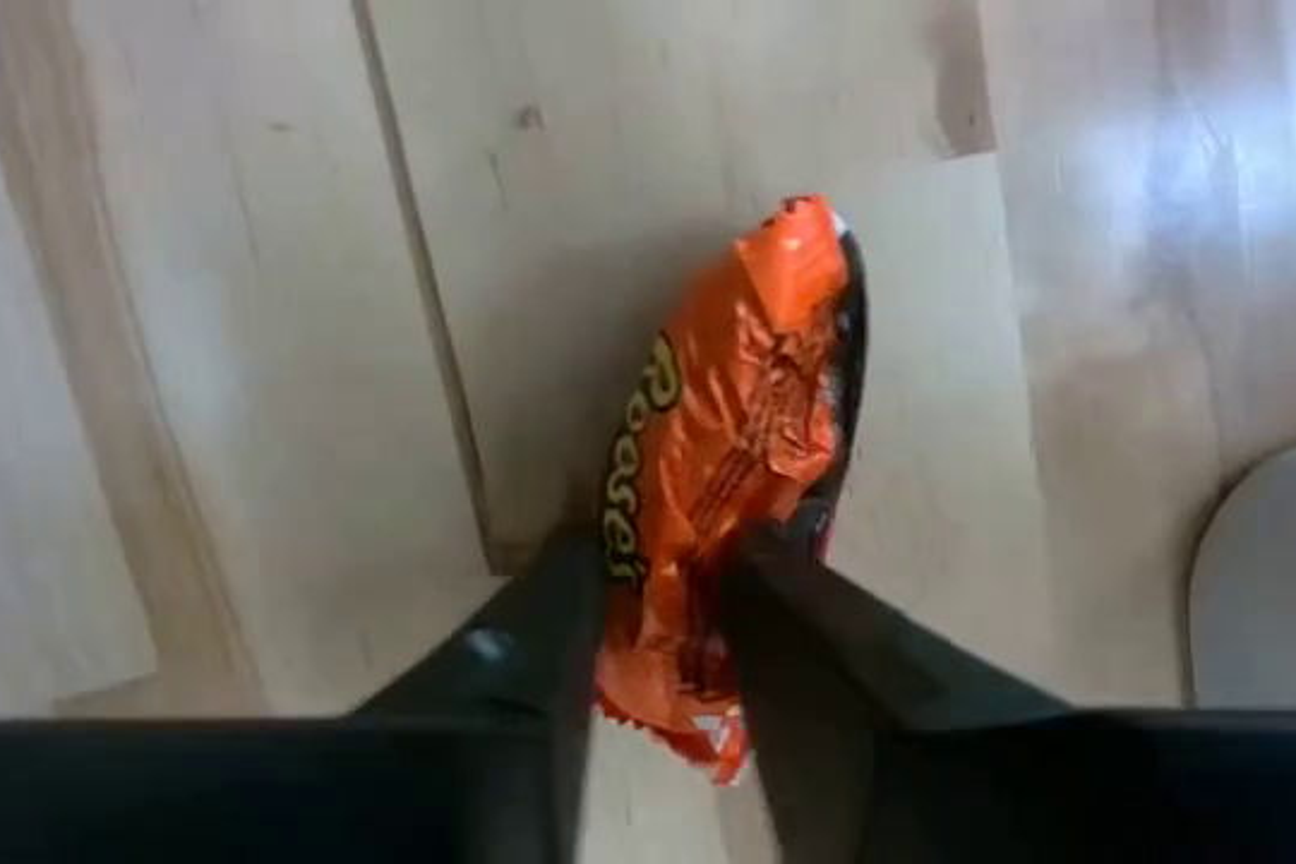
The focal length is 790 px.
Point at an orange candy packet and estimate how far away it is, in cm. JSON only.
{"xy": [730, 445], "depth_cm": 9.2}
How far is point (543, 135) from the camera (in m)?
0.102
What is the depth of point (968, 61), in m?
0.114
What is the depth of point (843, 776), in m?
0.067
